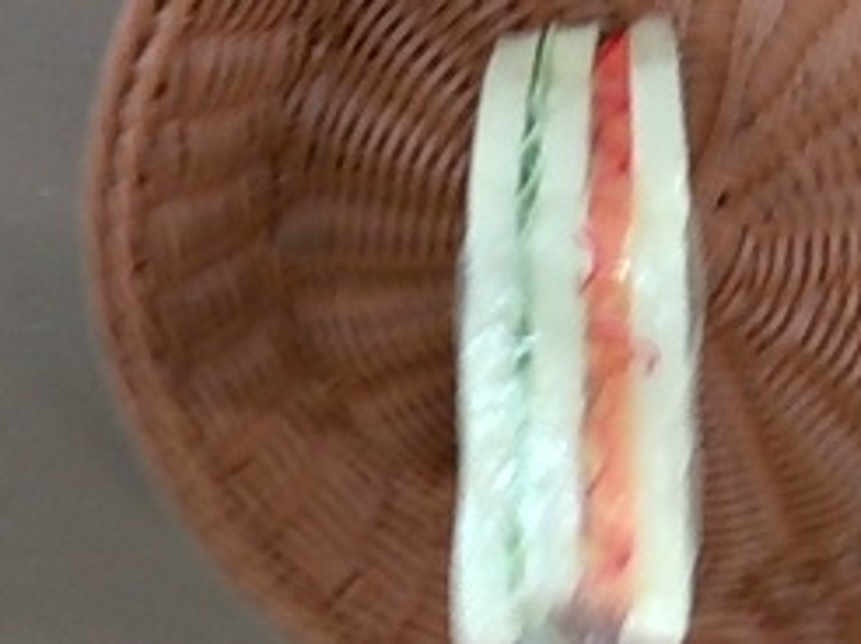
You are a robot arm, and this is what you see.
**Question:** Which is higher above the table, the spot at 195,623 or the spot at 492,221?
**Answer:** the spot at 492,221

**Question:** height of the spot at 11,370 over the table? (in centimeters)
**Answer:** 0.0 cm

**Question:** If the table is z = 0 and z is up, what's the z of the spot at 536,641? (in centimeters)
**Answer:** 12.7 cm

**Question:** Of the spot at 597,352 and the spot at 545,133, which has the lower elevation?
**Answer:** the spot at 545,133

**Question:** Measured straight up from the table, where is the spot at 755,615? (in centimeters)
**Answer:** 1.8 cm

